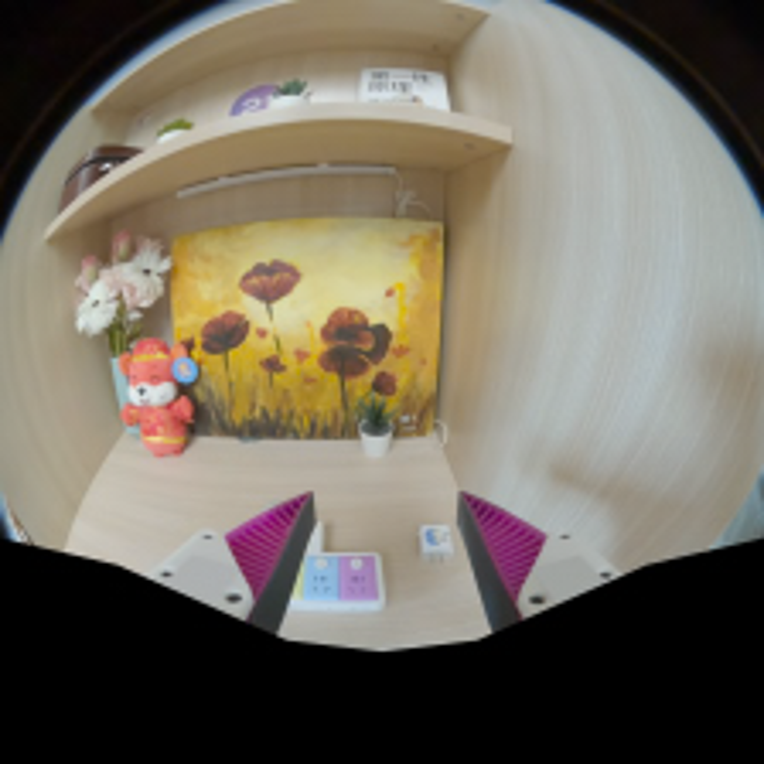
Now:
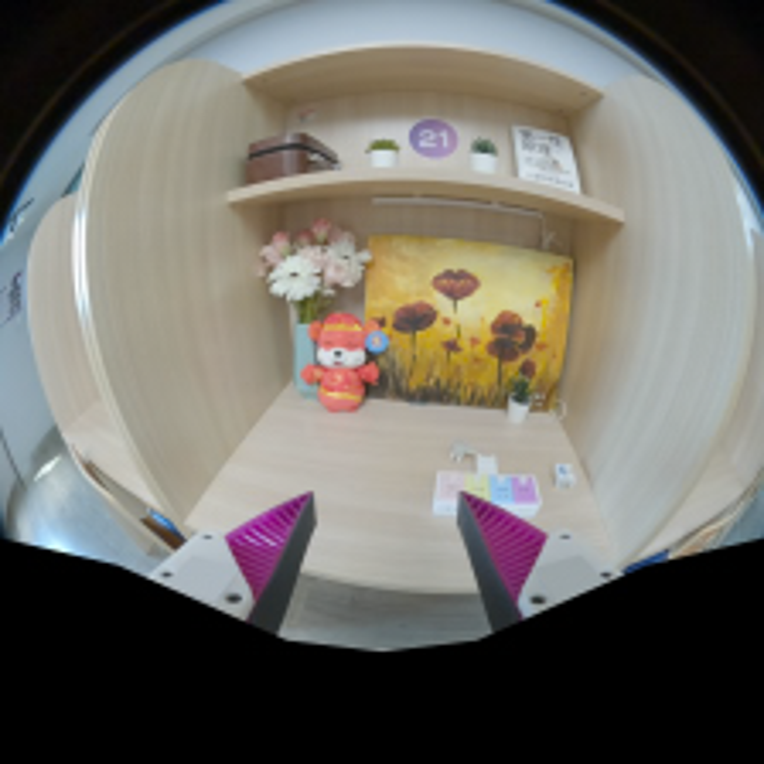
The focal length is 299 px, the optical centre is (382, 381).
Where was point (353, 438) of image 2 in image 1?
[170, 492]
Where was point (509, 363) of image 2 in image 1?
[356, 379]
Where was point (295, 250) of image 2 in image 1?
[98, 275]
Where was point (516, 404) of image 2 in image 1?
[369, 435]
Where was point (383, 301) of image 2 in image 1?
[189, 318]
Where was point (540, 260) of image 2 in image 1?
[390, 230]
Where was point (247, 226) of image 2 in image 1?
[64, 260]
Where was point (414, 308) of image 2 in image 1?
[222, 321]
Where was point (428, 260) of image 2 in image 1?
[234, 256]
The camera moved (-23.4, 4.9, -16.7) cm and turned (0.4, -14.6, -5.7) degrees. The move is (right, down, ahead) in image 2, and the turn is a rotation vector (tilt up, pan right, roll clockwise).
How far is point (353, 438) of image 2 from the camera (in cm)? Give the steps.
Match in image 1: (170, 492)
Lens distortion: too large to triangulate
Depth ≈ 68.6 cm
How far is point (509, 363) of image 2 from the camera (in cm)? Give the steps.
Match in image 1: (356, 379)
Lens distortion: too large to triangulate
Depth ≈ 72.3 cm
